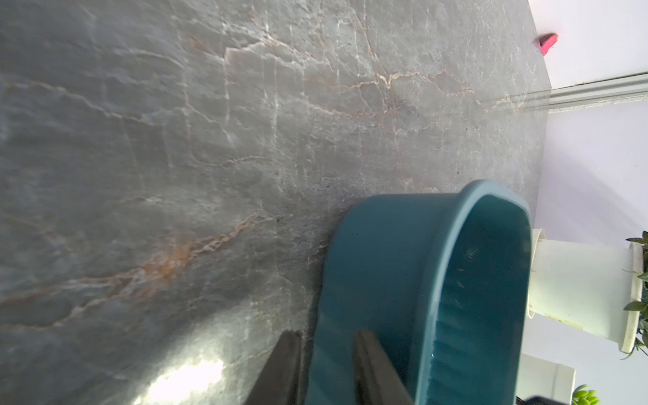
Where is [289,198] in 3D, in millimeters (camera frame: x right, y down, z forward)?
(-16, -2, 118)

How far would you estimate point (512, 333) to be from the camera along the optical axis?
17.7 cm

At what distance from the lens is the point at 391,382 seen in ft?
0.21

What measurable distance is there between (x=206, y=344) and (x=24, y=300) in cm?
5.3

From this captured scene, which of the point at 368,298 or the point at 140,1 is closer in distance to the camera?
the point at 140,1

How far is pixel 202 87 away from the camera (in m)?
0.09

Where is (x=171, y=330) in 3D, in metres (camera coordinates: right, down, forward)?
(-0.054, 0.042, 0.090)

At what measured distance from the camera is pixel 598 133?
0.54 meters

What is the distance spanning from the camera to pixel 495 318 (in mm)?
184

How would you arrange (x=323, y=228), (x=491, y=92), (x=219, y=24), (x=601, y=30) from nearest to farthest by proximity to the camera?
(x=219, y=24) → (x=323, y=228) → (x=491, y=92) → (x=601, y=30)

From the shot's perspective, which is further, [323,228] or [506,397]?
[506,397]

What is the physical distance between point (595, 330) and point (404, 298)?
53.5cm

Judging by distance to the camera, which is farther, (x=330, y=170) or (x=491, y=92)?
(x=491, y=92)

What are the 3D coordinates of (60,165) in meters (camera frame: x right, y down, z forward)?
(-0.071, -0.009, 0.068)

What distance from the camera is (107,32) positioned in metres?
0.07

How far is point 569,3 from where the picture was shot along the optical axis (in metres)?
0.38

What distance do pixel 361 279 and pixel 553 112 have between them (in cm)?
72.5

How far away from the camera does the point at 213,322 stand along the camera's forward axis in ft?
0.33

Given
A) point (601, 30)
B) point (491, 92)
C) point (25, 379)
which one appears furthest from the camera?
point (601, 30)

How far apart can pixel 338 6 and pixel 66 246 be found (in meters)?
0.14

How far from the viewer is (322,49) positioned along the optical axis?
12.3 cm

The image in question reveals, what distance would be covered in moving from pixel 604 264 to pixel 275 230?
0.54 meters

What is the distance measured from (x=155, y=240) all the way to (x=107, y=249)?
1.2cm
